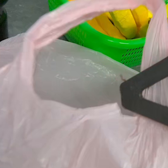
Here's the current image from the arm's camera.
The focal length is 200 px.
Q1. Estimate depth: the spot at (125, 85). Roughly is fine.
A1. About 13cm.

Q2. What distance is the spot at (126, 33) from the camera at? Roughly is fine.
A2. The spot at (126, 33) sits about 37cm away.

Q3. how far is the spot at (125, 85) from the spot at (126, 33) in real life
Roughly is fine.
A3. About 27cm apart.

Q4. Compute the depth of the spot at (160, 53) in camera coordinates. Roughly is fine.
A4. Somewhere near 13cm.

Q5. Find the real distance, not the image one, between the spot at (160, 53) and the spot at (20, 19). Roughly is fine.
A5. Best guess: 37cm.

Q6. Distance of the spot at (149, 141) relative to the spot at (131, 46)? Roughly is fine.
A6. Somewhere around 21cm.

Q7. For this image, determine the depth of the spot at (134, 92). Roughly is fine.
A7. Roughly 12cm from the viewpoint.

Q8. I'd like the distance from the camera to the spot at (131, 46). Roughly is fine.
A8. Roughly 30cm.

